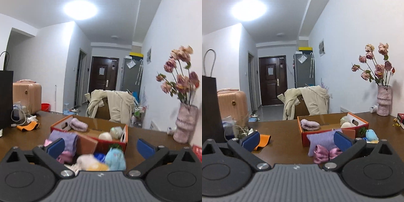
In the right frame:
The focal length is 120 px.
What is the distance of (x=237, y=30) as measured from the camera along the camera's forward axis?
2.249 meters

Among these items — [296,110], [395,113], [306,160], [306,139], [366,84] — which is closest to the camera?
[306,160]

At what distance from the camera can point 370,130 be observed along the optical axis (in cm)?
41.6

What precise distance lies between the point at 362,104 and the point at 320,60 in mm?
1739

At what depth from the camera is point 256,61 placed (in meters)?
4.173

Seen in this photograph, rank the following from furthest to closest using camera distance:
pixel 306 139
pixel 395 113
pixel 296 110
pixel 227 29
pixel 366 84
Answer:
pixel 227 29, pixel 296 110, pixel 366 84, pixel 395 113, pixel 306 139

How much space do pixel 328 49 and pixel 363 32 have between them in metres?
1.110

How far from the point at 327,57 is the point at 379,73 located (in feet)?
5.317

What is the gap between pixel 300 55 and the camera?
3.077 m

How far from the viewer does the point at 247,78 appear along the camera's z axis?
3.168m

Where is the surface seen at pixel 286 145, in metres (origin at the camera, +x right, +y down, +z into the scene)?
(-0.070, 0.193, 0.483)

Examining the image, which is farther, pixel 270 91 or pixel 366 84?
pixel 270 91

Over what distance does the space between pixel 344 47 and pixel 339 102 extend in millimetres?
868

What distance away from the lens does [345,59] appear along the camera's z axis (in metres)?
1.488

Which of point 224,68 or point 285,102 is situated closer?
point 285,102

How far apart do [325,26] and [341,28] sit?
2.337 feet

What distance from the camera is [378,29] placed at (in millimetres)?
737

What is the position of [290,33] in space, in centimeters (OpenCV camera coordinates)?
(-40.6, -233.8, 351.4)

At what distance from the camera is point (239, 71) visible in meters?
2.502

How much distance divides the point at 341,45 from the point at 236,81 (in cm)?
243.3

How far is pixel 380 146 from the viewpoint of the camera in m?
0.073

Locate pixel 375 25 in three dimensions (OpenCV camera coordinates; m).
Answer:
(0.687, -0.703, 0.750)

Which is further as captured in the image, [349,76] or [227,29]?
[227,29]
